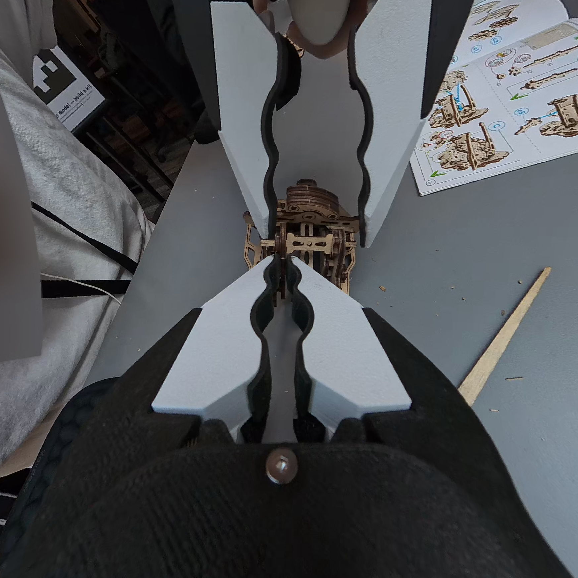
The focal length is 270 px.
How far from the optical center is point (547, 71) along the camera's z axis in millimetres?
197

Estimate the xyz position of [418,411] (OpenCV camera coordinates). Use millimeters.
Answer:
(30, 29, 65)

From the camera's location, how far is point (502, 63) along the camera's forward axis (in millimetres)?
218

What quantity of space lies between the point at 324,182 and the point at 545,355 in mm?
197

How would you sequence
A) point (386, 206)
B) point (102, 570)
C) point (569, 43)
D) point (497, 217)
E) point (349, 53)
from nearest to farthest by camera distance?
point (102, 570), point (349, 53), point (386, 206), point (497, 217), point (569, 43)

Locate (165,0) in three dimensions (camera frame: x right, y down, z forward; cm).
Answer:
(-37.8, -89.1, 79.0)

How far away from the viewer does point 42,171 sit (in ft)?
0.787

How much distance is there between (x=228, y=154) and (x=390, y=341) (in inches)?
4.18

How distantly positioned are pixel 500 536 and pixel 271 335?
15.2cm

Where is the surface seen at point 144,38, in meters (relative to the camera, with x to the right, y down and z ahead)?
(-0.577, -1.005, 1.031)

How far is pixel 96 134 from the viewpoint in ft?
2.639

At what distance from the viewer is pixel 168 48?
0.974 metres

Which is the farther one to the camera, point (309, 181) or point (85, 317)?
point (85, 317)

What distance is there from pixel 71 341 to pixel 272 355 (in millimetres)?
194

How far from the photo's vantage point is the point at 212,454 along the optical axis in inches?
2.09

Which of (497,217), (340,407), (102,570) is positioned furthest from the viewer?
(497,217)

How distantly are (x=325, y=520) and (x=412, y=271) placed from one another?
150 mm

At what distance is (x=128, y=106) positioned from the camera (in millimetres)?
2283

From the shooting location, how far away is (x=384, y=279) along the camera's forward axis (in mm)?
173

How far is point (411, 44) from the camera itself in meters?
0.090

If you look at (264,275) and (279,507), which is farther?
(264,275)

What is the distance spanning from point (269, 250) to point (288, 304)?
2.02 inches

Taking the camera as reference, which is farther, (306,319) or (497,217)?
(497,217)
